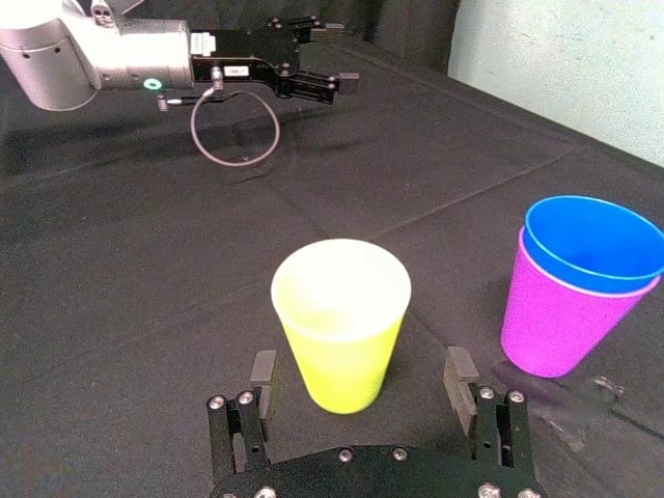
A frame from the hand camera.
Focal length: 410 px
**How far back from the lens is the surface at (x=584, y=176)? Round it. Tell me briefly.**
About 40 centimetres.

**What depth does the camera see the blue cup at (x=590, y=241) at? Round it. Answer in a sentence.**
The depth is 23 centimetres.

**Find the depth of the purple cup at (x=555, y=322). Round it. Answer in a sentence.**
It's roughly 20 centimetres from the lens.

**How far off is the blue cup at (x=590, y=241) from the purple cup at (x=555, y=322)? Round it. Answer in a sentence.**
It's about 6 centimetres.

